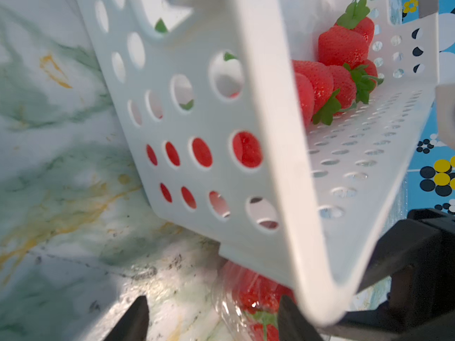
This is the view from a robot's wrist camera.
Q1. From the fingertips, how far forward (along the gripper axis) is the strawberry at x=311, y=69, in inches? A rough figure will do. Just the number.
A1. 5

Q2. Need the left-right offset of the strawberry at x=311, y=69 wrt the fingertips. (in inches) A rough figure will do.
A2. right by 3

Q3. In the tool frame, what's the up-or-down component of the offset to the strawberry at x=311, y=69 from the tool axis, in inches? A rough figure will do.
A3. up by 3

